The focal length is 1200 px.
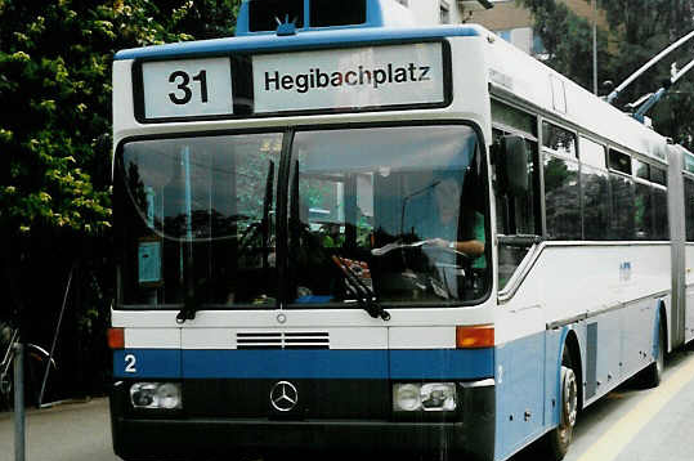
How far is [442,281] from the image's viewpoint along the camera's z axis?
6961 mm

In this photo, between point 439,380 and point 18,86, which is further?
point 18,86

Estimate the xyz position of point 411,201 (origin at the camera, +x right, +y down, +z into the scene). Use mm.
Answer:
(377, -169, 7007)

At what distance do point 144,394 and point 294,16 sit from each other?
8.74 feet

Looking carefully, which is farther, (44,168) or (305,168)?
(44,168)

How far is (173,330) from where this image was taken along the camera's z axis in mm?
7306

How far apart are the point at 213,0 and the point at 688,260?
716 centimetres

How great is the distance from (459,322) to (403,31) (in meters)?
1.77

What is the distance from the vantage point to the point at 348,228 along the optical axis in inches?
279

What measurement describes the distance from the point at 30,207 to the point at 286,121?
4.78 meters

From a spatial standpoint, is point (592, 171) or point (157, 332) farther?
point (592, 171)

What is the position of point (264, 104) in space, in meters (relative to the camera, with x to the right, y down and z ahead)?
(-0.50, -0.76, 7.35)

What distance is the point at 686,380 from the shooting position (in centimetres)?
1447

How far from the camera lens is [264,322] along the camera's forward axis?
712cm

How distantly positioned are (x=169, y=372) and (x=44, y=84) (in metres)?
5.09

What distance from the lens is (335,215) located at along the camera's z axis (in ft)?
23.3

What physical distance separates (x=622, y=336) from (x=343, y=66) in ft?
17.9

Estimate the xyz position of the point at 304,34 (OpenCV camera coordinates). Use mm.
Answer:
(-264, -1224, 7535)

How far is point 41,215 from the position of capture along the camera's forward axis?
11289mm

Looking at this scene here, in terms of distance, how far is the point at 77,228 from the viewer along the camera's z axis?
11.6 m

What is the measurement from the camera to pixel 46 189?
11.5 metres
